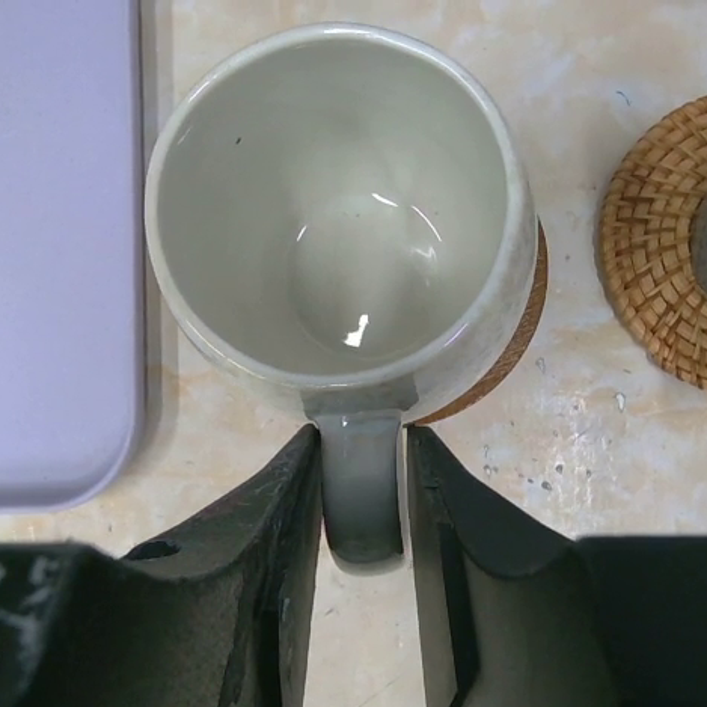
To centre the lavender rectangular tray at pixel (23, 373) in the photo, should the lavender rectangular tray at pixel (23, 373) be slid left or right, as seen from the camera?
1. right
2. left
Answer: 1
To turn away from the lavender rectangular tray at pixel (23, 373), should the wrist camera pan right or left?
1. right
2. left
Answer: 1
